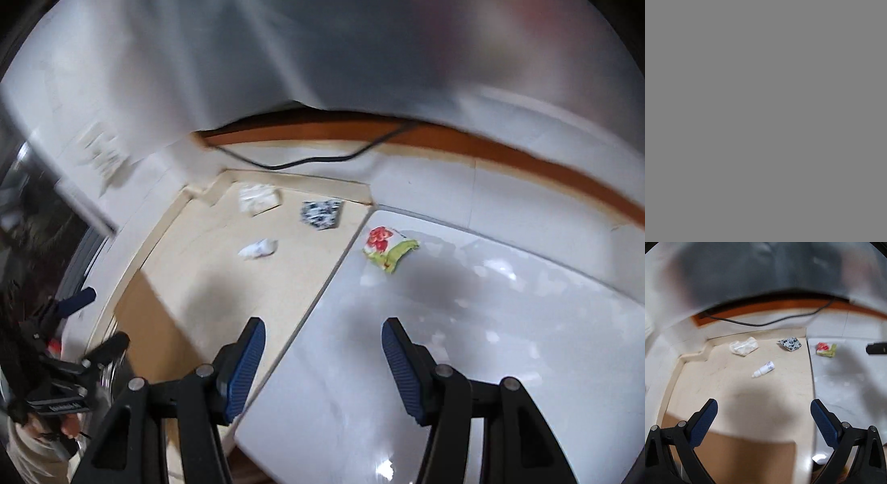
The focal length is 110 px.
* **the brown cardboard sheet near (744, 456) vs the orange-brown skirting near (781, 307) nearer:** The brown cardboard sheet.
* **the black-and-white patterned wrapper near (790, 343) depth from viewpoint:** 35.6 centimetres.
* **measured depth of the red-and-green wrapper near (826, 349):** 31.8 centimetres.
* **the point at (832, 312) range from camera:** 28.8 centimetres.
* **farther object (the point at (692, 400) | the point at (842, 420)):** The point at (692, 400).
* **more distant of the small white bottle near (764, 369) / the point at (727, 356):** The point at (727, 356).
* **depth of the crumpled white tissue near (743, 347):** 38.1 centimetres.
